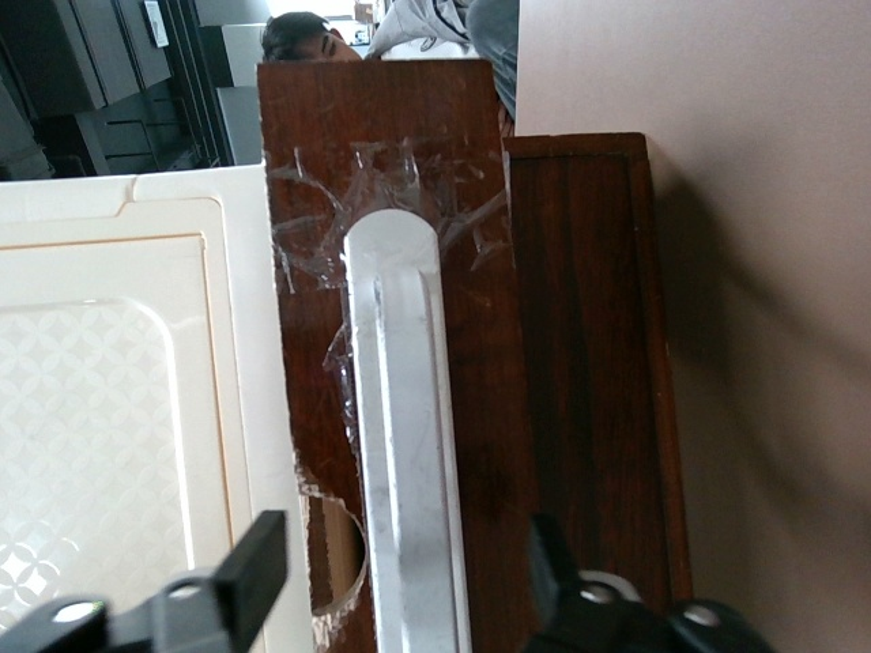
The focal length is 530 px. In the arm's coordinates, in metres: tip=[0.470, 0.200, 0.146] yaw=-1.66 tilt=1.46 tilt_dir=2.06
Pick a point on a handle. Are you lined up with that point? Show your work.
Handle: pixel (403, 408)
Spot straight below the gripper: (869, 440)
Error right in the picture ~ -0.004 m
Error up in the picture ~ 0.041 m
Picture right, in the arm's axes = (cos(yaw), sin(yaw)) = (cos(-1.66), sin(-1.66)) = (-0.089, -0.996)
Picture up, in the arm's axes = (-sin(yaw), cos(yaw)) = (0.996, -0.089)
Move = error right * picture right + error up * picture up = -0.004 * (-0.089, -0.996) + 0.041 * (0.996, -0.089) = (0.041, 0.000) m
New position = tip + move = (0.470, 0.200) + (0.041, 0.000) = (0.511, 0.200) m
Distance to move = sqrt(0.041**2 + 0.000**2) = 0.041 m
Lined up (within 0.02 m)? 0.041 >= 0.02, so no
